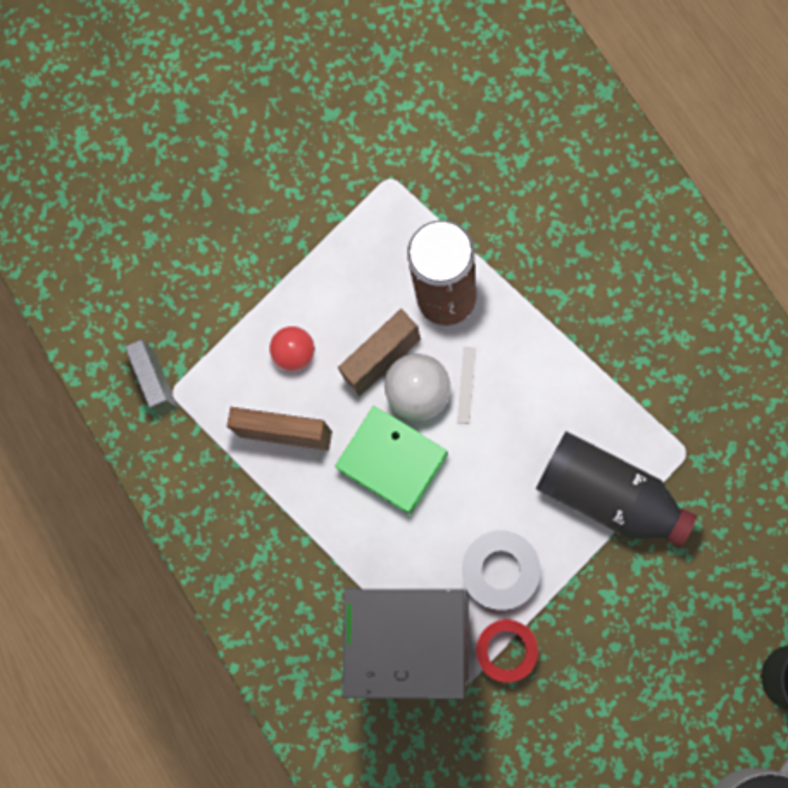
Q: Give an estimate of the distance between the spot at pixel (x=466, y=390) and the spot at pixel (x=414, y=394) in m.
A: About 0.066 m
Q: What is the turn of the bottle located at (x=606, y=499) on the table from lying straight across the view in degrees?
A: About 29°
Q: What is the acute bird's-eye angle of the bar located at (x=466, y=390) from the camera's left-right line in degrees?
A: About 85°
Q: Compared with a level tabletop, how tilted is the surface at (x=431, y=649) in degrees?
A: About 0°
